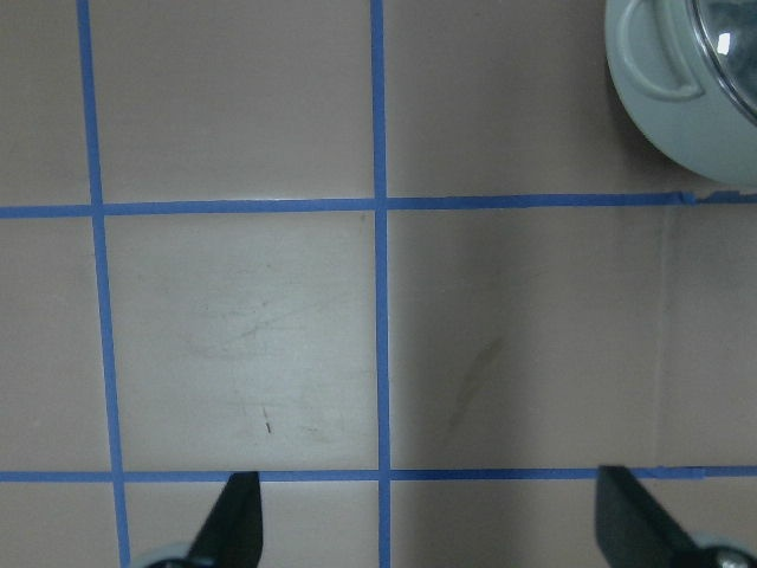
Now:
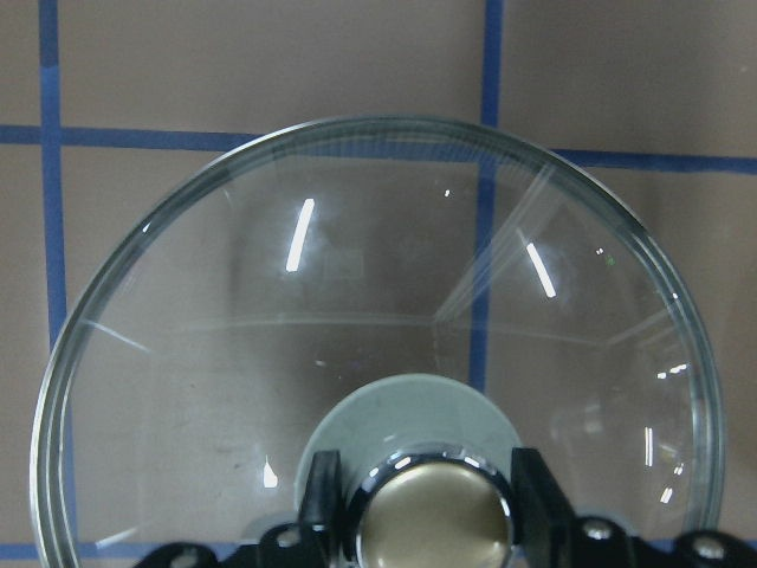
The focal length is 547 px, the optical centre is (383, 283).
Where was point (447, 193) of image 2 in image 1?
out of view
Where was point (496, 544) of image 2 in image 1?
out of view
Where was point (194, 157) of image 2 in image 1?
out of view
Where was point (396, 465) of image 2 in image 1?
out of view
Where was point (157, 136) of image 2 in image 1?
out of view
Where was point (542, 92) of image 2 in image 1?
out of view
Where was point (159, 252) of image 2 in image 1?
out of view
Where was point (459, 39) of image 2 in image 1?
out of view
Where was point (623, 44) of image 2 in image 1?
out of view
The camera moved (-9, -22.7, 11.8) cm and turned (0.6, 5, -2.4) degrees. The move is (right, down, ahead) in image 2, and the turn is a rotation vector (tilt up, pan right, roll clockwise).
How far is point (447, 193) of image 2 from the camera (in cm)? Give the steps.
Same point in image 1: out of view, so can't triangulate
Depth by eye: about 28.0 cm
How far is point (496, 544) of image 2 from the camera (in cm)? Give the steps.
Same point in image 1: out of view, so can't triangulate
Depth by eye: about 13.5 cm
